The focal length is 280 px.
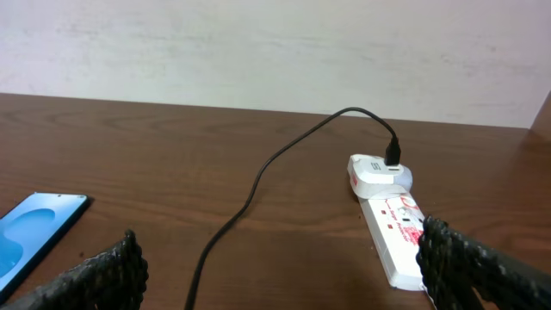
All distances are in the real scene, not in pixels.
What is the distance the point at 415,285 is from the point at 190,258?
0.716 feet

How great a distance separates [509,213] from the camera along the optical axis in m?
0.370

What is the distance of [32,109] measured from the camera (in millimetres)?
557

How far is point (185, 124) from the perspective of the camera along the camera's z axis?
21.24 inches

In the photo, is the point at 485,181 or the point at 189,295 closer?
the point at 189,295

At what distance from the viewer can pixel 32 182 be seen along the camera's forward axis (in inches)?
14.49

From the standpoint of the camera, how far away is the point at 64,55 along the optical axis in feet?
1.887

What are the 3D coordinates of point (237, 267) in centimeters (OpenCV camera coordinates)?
(-3.6, 11.3, 27.7)

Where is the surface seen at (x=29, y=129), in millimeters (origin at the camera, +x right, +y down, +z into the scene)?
(-430, -43, 489)

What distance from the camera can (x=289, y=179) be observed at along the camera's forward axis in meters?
0.407

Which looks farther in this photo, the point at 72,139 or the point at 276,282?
the point at 72,139

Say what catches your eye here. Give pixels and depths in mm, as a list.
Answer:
- white adapter [379, 173]: 329 mm
- socket [392, 232]: 295 mm
- phone [34, 227]: 300 mm

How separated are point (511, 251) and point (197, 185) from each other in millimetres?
387

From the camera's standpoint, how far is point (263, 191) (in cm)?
38.1

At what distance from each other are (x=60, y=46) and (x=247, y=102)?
0.398 meters

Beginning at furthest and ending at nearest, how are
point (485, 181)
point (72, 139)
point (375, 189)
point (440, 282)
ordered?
point (72, 139)
point (485, 181)
point (375, 189)
point (440, 282)

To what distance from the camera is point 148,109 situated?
58.9 cm

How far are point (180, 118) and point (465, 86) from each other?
0.591 m
